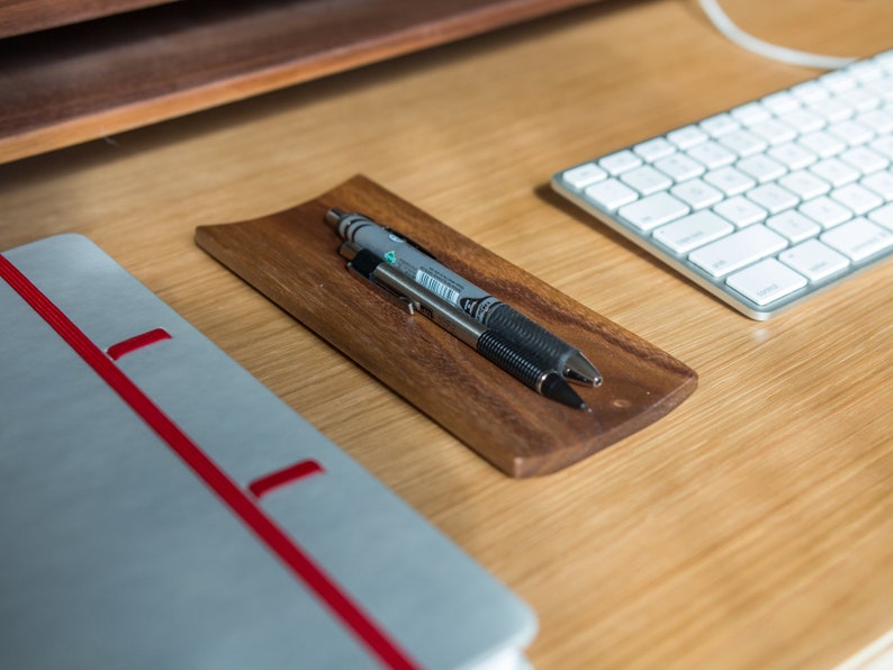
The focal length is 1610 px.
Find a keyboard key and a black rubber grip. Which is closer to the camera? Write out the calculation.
Keyboard key: at (737, 250), depth ≈ 50.1 cm
Black rubber grip: at (529, 335), depth ≈ 45.2 cm
Comparison: 45.2 < 50.1
Closer: black rubber grip
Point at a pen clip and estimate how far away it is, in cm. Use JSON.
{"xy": [368, 274], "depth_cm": 48.5}
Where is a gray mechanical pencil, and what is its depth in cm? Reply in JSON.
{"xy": [462, 293], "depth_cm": 46.8}
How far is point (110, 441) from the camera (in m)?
0.418
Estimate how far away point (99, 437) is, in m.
0.419
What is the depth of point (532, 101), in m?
0.617
